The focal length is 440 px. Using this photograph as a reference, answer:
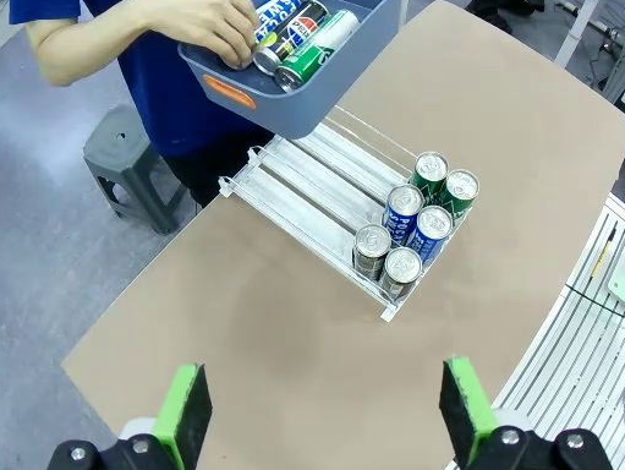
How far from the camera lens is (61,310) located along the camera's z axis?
1.628m

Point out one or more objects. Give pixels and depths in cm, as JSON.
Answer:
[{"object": "dispenser", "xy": [301, 186], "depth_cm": 78.5}, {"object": "loose beverage cans", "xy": [301, 38], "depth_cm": 53.1}]

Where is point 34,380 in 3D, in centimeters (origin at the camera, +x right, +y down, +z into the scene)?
(-115.2, 59.8, 150.2)

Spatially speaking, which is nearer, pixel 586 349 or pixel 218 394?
pixel 218 394

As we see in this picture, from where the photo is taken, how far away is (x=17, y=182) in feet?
6.207

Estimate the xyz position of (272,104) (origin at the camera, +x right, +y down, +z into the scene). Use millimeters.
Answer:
(-45, -144, 471)

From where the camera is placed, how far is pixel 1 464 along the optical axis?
134.4cm

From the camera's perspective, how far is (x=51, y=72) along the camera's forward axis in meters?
0.505

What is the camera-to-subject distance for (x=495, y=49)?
0.918 metres

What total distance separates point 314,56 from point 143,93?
0.370 meters

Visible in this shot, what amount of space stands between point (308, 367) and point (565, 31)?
2.587 metres

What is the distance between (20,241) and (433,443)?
1961mm

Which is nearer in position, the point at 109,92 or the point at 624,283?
the point at 624,283

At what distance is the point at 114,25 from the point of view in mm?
466

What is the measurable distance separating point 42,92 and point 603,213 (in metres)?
2.701

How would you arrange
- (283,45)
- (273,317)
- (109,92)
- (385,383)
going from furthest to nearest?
(109,92)
(273,317)
(385,383)
(283,45)

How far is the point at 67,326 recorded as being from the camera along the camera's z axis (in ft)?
5.249

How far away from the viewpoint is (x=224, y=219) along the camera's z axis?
774 millimetres
